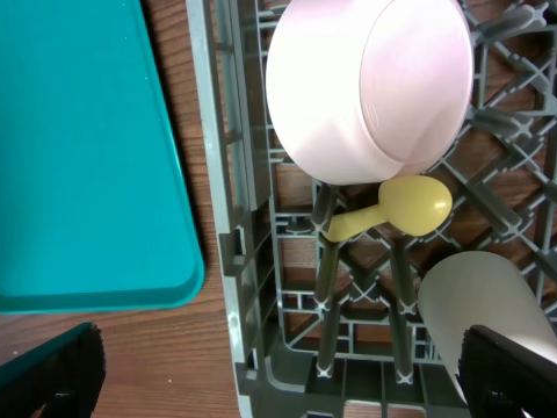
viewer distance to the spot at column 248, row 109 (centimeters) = 25.0
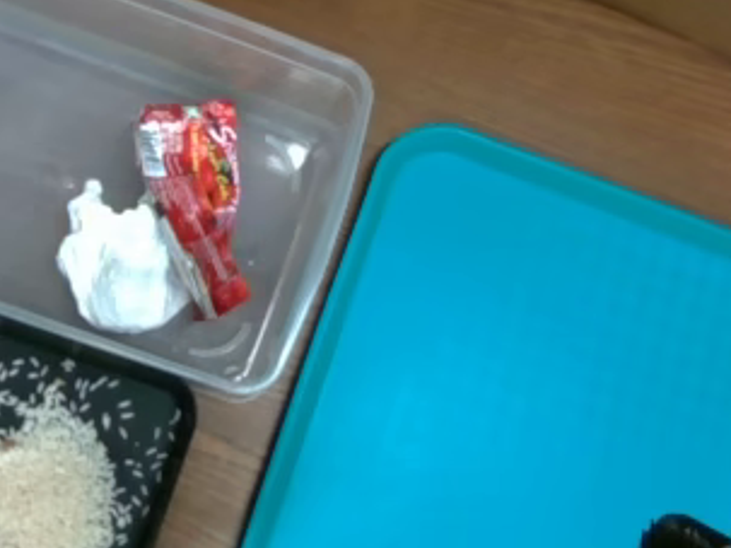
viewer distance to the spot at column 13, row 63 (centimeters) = 47.5
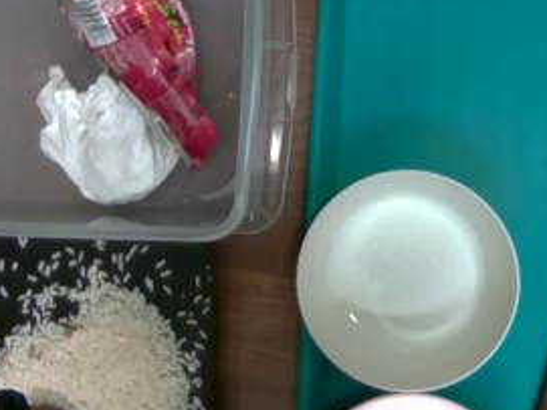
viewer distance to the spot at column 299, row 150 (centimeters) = 40.7
